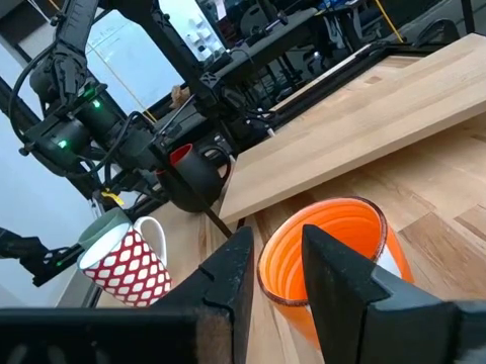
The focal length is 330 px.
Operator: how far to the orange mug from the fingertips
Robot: About 13.4 centimetres from the orange mug.
